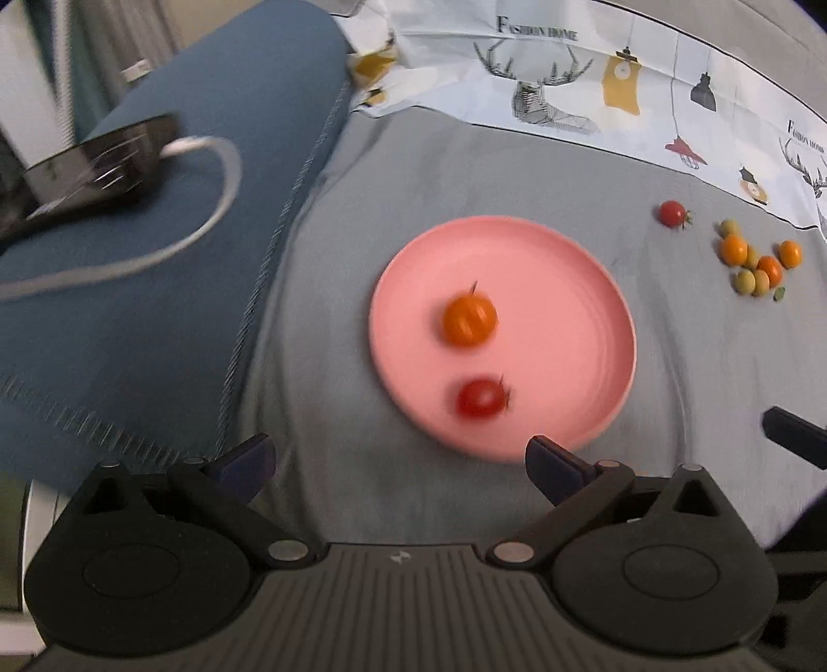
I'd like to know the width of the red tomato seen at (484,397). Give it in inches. 1.3 inches or so.
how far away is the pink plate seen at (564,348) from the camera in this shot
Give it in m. About 0.274 meters from the camera.
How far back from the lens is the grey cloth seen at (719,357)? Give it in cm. Depth: 26.6 centimeters.
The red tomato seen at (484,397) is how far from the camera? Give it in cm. Approximately 23.5 centimeters.
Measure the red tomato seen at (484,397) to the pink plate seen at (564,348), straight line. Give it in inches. Roughly 3.4 inches in a straight line.
